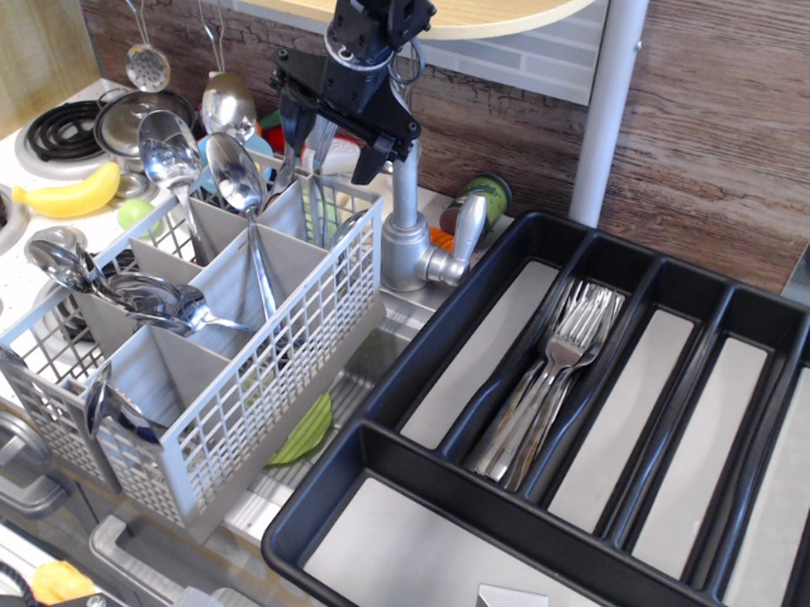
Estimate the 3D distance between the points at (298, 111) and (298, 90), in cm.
1.3
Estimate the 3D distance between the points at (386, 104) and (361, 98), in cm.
2.6
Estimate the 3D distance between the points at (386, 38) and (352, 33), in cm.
1.9
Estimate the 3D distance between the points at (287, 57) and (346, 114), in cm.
4.9
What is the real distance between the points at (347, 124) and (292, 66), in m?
0.049
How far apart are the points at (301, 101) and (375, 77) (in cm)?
5.9
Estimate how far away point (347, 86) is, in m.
0.456
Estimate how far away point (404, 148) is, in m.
0.491
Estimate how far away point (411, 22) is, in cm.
41.6
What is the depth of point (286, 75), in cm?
49.0
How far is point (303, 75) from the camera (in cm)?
47.5
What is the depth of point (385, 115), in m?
0.476
